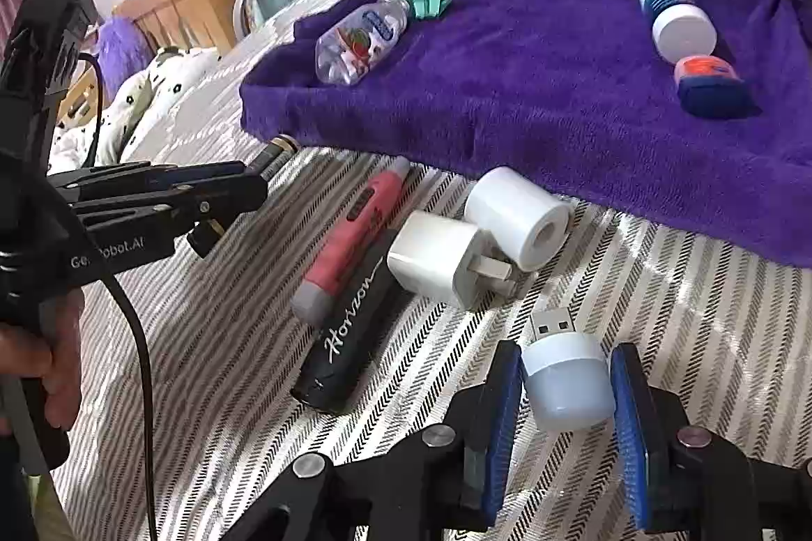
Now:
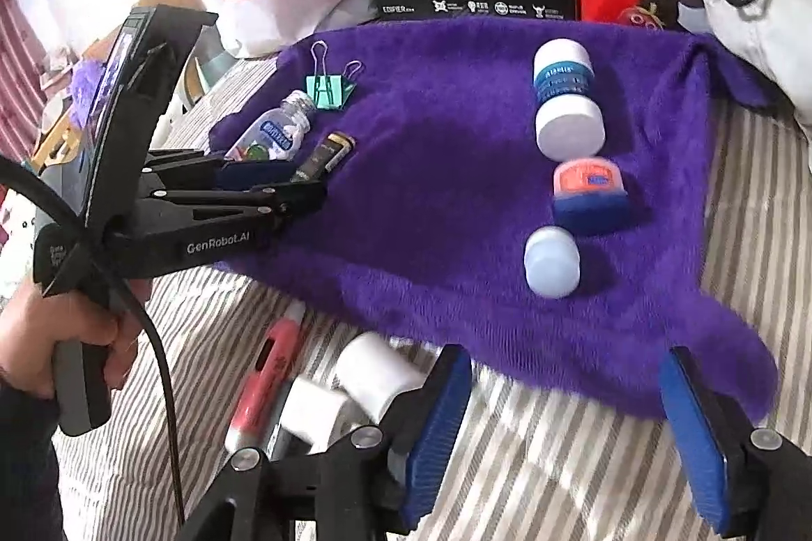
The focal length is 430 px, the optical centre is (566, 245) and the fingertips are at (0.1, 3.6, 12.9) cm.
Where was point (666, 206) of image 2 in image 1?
[772, 104]
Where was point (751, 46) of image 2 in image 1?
out of view
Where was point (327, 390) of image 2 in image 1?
[453, 221]
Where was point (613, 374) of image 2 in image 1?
[767, 205]
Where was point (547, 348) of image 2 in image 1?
[710, 172]
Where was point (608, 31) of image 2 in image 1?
out of view
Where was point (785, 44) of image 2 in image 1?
out of view
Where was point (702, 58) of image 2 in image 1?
[787, 0]
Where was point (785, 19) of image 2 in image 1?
out of view
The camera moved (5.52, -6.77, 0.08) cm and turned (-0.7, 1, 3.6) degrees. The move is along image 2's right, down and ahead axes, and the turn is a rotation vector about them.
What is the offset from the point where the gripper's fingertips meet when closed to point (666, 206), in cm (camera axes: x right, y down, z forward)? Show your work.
In image 1: (772, 104)
Lens distortion: too large to triangulate
Estimated depth ≈ 21.0 cm
Right of the camera ≈ 5.0 cm
Down from the camera ≈ -2.0 cm
From the fingertips = (right, down, depth) - fingertips = (5.0, -2.0, 21.0) - (0.1, 3.6, 12.9) = (4.9, -5.6, 8.1) cm
Between the fingers? no
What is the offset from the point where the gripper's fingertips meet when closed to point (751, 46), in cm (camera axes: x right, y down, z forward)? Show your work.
In image 1: out of view, so can't triangulate
Estimated depth ≈ 16.8 cm
Right of the camera ≈ 8.5 cm
Down from the camera ≈ -9.1 cm
From the fingertips = (right, down, depth) - fingertips = (8.5, -9.1, 16.8) - (0.1, 3.6, 12.9) = (8.4, -12.7, 3.9) cm
Between the fingers? no
